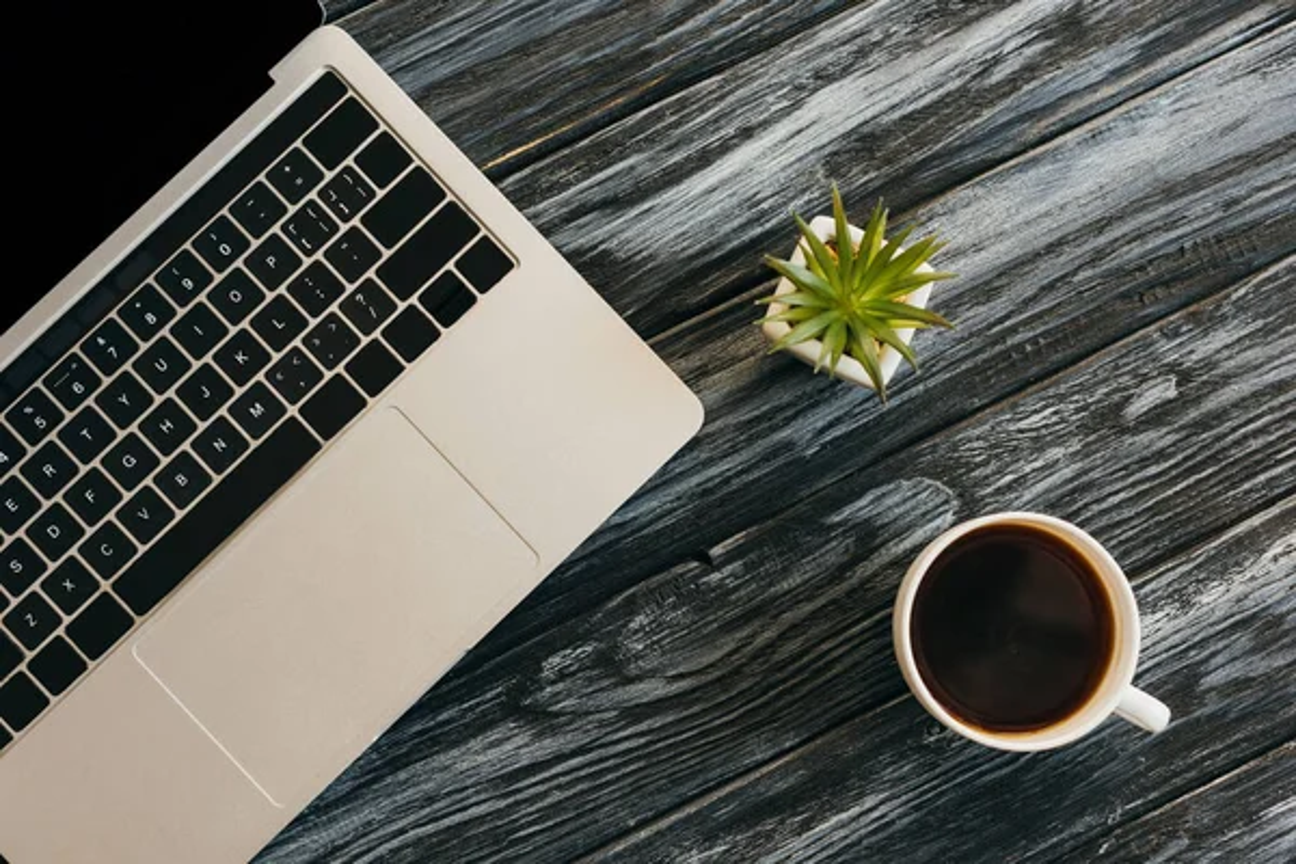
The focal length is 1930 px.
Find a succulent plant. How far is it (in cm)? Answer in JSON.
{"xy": [856, 292], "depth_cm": 68.4}
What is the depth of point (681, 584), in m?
0.737
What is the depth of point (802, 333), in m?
0.679
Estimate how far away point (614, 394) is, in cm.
69.4
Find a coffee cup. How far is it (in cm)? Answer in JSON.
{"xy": [1022, 633], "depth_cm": 70.2}
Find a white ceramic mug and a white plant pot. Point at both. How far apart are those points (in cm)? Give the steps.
White ceramic mug: pixel (1115, 672), depth ≈ 68.2 cm
White plant pot: pixel (815, 344), depth ≈ 70.3 cm
Offset across the image ≈ 15.7 cm
Depth offset = 70.3 − 68.2 = 2.1 cm
Distance = √(offset across the image² + depth offset²) = √(15.7² + 2.1²) = 15.8 cm
